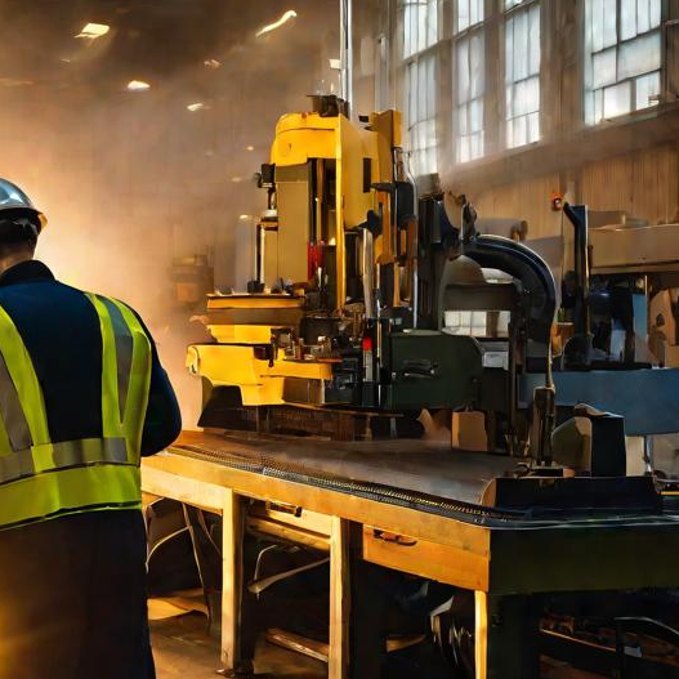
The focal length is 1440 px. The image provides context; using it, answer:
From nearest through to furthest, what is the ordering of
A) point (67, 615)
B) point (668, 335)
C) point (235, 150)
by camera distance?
point (67, 615)
point (668, 335)
point (235, 150)

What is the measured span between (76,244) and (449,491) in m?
11.4

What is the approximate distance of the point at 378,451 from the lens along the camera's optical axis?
5515mm

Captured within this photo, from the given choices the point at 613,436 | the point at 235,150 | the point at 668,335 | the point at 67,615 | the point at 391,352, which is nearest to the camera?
the point at 67,615

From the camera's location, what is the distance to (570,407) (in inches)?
187

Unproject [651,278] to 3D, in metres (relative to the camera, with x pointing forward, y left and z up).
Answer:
(7.56, -1.61, 0.32)

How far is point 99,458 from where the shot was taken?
9.99 ft

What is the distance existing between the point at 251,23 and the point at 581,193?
174 inches

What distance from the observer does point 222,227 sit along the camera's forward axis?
15.6m

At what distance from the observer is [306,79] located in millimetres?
15036

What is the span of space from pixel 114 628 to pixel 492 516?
1.23m

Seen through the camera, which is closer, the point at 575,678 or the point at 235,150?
the point at 575,678

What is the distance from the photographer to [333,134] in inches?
229

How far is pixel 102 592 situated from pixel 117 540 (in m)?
0.11

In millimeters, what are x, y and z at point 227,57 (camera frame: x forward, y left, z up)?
(15296, 1202, 3031)

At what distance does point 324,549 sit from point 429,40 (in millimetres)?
10674

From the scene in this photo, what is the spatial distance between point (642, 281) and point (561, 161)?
197 inches

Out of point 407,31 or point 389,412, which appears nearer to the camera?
point 389,412

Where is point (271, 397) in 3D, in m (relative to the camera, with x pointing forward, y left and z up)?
(5.82, 0.28, -0.23)

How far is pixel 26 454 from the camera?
2.97 m

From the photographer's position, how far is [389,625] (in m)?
4.90

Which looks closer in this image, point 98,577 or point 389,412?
point 98,577

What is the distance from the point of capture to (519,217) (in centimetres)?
1344
